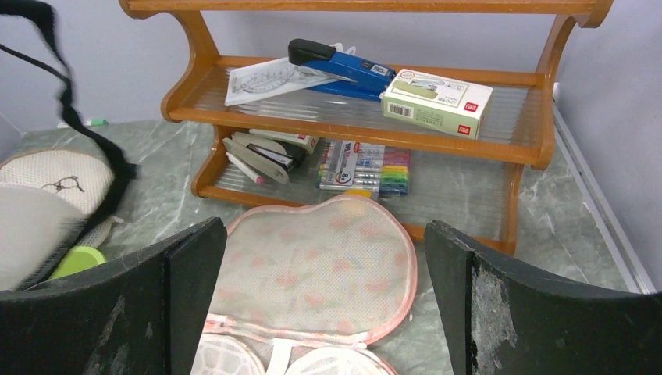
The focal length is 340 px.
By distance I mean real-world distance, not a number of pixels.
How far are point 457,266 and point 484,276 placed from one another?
0.019 meters

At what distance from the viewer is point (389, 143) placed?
0.392 meters

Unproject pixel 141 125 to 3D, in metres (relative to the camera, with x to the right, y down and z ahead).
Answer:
(-0.431, -0.133, 0.742)

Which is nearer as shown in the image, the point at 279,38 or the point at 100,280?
the point at 100,280

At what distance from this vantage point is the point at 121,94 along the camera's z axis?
703 mm

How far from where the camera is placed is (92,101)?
2.370 ft

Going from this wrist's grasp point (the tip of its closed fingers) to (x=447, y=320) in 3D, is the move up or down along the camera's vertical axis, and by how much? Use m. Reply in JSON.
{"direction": "down", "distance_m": 0.028}

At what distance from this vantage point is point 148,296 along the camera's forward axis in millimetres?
89

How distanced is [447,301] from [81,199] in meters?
0.598

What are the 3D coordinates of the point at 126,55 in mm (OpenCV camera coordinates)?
(-400, -247, 635)

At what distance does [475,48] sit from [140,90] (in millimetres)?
657

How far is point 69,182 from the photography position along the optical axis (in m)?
0.535

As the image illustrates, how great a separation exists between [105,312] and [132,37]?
2.269 feet

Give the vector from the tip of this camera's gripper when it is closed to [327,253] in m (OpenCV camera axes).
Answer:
(-0.007, 0.072, 0.306)

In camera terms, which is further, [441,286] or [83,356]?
[441,286]

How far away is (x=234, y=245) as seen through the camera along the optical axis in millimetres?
512

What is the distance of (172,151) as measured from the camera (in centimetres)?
67.1

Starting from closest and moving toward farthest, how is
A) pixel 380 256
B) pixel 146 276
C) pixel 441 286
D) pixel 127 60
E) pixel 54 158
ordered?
pixel 146 276 → pixel 441 286 → pixel 380 256 → pixel 54 158 → pixel 127 60

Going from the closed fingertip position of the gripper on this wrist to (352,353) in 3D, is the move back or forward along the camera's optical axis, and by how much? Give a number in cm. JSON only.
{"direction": "forward", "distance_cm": 24.3}

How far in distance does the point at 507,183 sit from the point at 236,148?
43.9 cm

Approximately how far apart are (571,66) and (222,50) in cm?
62.4

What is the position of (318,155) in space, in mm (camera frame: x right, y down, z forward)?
(-32, -54, 595)

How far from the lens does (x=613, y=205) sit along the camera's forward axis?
502 millimetres

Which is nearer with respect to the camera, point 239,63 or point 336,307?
point 336,307

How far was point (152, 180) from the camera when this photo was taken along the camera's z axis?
2.073 feet

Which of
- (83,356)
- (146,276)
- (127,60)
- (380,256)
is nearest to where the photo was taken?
(83,356)

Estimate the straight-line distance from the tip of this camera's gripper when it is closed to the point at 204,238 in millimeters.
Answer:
50
